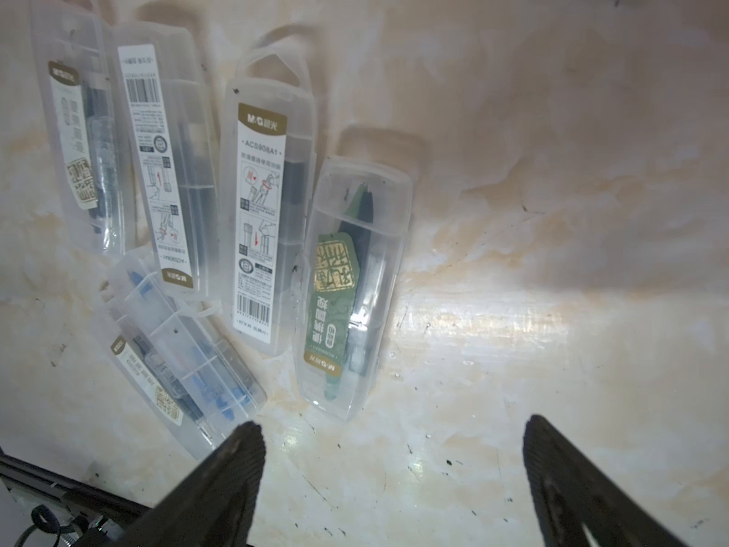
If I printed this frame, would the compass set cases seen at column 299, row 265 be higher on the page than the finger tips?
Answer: yes
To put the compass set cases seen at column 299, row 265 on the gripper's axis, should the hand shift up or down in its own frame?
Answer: up
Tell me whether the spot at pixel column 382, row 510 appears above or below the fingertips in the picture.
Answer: below
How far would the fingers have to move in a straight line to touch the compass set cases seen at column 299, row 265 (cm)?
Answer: 8.6 cm
